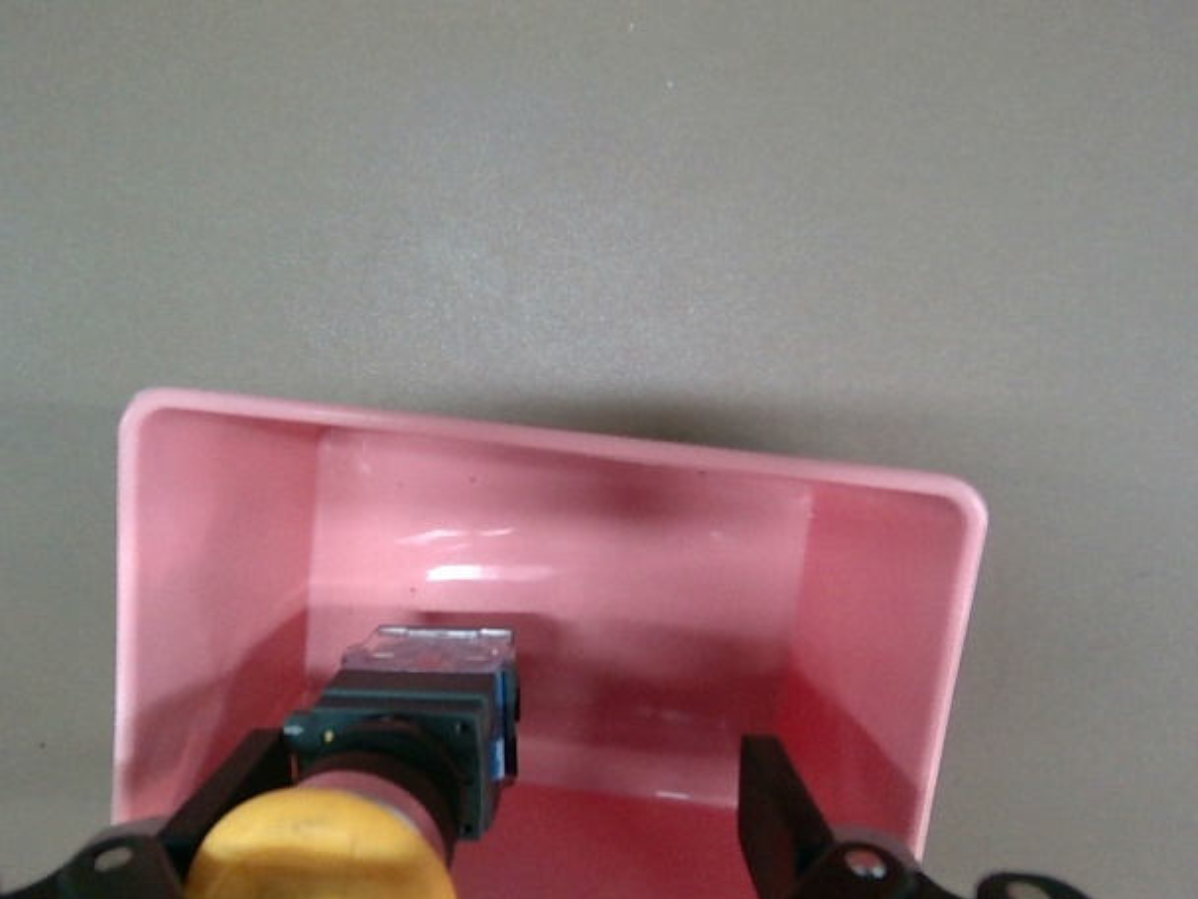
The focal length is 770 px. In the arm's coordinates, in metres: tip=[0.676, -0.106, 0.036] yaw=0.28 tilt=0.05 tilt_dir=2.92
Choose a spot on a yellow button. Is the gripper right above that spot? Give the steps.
Yellow button: at (332, 880)
Where the gripper would land: (522, 753)
Gap right in the image ≈ -0.020 m
Gap up in the image ≈ 0.011 m (measured parallel to the ground, though from here the point appears below the landing spot)
Image right, in the arm's axes = (cos(yaw), sin(yaw)) = (cos(0.28), sin(0.28)) = (0.961, 0.276)
Image up, in the arm's axes = (-sin(yaw), cos(yaw)) = (-0.276, 0.961)
Move = gap right * image right + gap up * image up = -0.020 * (0.961, 0.276) + 0.011 * (-0.276, 0.961) = (-0.022, 0.005) m
Target = tip + move = (0.676, -0.106) + (-0.022, 0.005) = (0.654, -0.101) m
Distance to move = sqrt((-0.022)^2 + 0.005^2) = 0.023 m
Lined up (within 0.02 m)? 0.023 >= 0.02, so no
